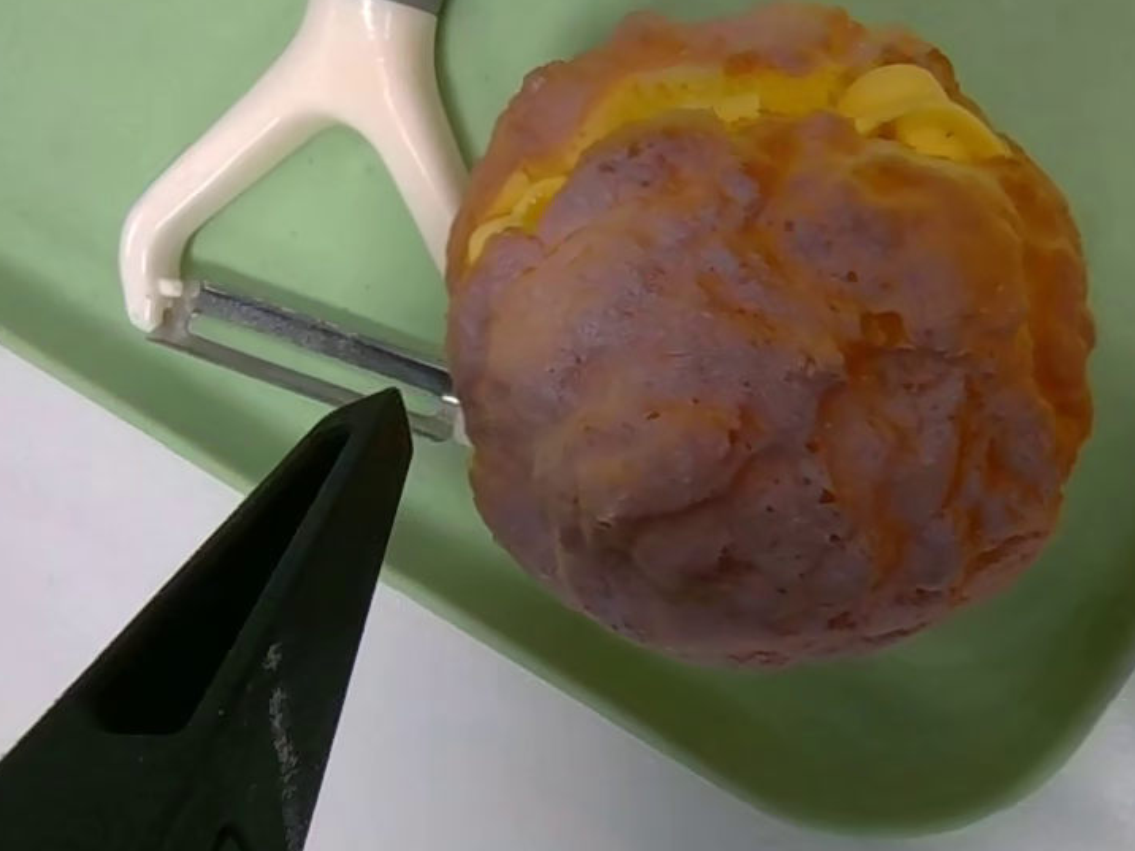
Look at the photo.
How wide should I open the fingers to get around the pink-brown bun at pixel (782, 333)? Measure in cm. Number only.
6.8

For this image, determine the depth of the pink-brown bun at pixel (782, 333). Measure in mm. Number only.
93

